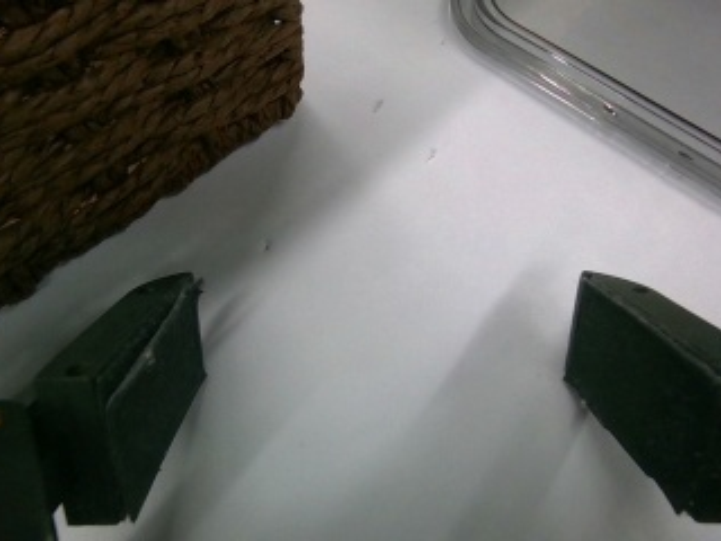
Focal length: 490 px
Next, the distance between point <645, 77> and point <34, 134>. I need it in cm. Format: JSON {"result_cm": 15.8}
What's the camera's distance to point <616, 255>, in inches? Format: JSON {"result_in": 4.6}
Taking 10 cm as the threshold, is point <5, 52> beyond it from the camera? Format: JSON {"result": false}
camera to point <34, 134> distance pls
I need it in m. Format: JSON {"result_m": 0.084}
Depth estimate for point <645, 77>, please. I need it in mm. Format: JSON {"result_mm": 147}
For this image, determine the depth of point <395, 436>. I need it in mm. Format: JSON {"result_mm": 95}
